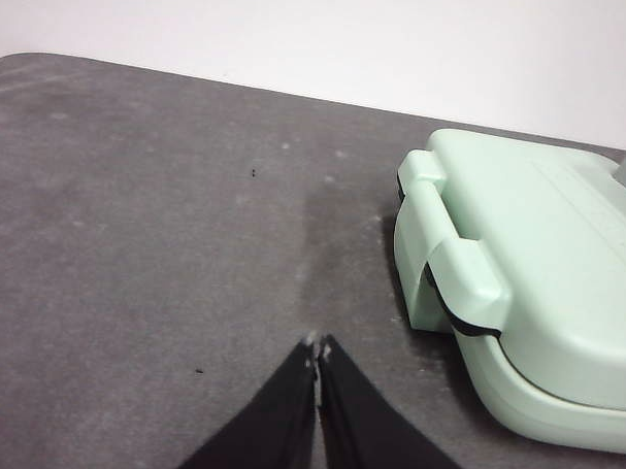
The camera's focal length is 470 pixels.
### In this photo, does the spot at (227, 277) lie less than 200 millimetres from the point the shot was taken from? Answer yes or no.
No.

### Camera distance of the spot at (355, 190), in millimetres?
~458 millimetres.

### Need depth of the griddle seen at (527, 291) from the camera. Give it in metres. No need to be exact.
~0.21 metres.

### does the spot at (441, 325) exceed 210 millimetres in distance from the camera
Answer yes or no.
Yes.

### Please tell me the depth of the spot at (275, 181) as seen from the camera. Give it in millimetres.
~446 millimetres.

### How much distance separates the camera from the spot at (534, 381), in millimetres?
~202 millimetres.

